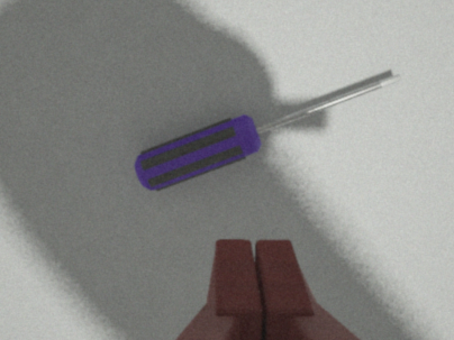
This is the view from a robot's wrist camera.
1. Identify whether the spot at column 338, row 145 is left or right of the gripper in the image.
right
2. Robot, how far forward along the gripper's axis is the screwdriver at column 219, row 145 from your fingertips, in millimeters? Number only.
118
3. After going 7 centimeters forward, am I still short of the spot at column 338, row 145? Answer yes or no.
Yes.
